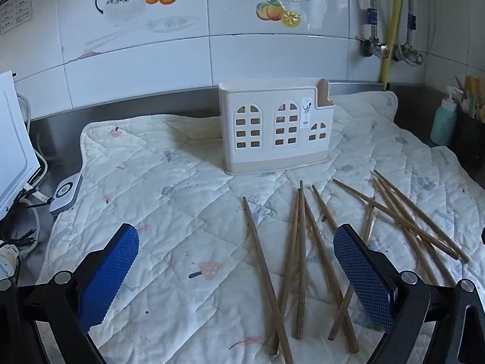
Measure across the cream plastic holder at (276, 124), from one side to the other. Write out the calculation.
Real size ~ 15.5 cm
Edge pixels: (274, 79), (281, 169)
Size in the image = sqrt((281 - 274)**2 + (169 - 79)**2) = 90 px
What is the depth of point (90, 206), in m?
0.33
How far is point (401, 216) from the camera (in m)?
0.28
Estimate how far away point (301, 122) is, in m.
0.38
